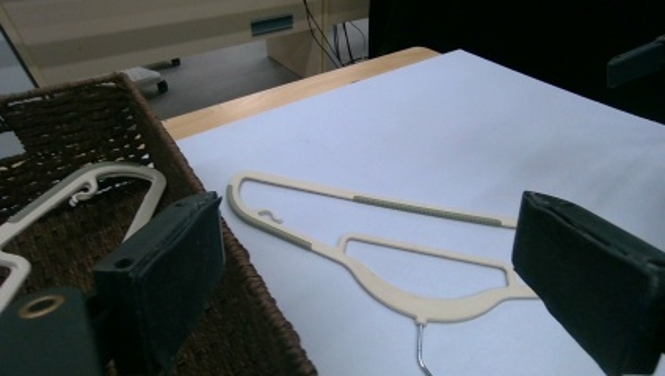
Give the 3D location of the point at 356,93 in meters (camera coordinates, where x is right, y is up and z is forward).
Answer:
(0.037, 0.149, 0.536)

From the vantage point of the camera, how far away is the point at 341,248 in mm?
310

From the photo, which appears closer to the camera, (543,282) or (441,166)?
(543,282)

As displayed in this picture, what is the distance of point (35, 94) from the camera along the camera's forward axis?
0.271 m

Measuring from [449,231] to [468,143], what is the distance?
16.3cm

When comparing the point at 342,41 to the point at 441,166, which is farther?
the point at 342,41

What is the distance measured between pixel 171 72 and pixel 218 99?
0.463m

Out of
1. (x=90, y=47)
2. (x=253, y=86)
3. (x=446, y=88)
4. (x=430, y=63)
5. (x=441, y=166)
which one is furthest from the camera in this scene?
(x=253, y=86)

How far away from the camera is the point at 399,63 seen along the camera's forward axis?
2.196ft

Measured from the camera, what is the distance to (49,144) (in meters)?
0.295

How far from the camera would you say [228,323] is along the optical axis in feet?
0.805

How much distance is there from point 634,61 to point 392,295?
0.951 ft

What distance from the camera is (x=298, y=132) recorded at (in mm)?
450

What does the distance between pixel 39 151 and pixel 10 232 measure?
0.086 meters

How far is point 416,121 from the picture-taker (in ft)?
1.569

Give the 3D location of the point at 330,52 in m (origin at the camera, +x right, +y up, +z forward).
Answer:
(-0.016, 0.726, 1.820)

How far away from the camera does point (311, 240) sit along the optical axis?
31.3cm

